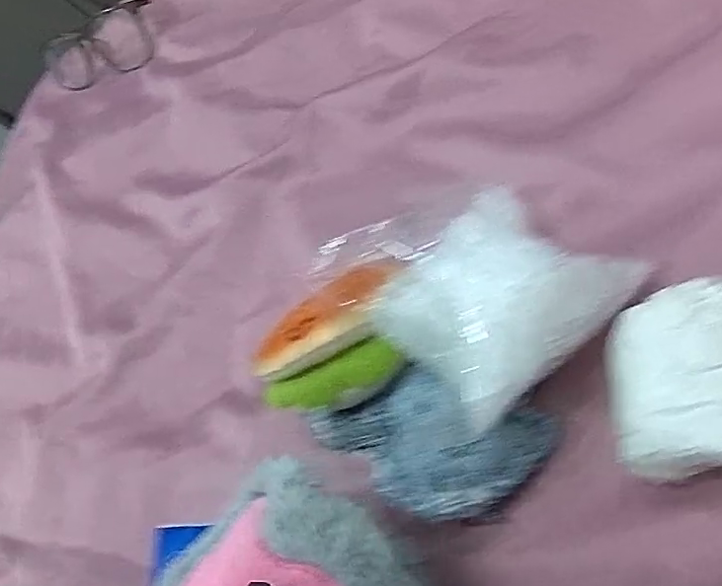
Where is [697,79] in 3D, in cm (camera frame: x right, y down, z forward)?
(11.3, -7.7, 22.8)

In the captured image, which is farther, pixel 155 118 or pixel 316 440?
pixel 155 118

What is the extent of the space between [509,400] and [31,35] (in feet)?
4.731

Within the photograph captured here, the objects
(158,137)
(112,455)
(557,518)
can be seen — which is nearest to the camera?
(557,518)

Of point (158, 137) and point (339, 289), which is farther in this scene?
point (158, 137)

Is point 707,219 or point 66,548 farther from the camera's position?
point 66,548

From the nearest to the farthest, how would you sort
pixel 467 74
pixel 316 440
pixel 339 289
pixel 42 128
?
pixel 339 289 < pixel 316 440 < pixel 467 74 < pixel 42 128

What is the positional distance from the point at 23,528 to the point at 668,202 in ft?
1.094

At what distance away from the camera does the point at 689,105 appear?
225 mm

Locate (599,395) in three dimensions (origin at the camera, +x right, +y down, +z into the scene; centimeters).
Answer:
(6.5, 2.7, 19.4)

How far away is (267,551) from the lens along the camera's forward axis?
0.147 meters

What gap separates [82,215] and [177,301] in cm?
13.6

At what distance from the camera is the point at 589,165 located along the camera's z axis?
23.7 centimetres

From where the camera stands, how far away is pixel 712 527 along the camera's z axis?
15.8cm

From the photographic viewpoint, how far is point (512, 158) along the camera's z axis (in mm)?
260

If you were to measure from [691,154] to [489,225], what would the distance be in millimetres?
76

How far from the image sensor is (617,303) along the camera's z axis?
190 mm

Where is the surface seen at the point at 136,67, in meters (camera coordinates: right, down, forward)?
(-0.154, -0.163, 0.487)

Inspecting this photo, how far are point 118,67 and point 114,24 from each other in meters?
0.042

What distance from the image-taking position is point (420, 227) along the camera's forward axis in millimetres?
271

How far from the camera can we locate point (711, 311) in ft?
0.520

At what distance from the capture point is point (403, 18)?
34.1 centimetres

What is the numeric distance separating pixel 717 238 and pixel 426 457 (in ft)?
0.349
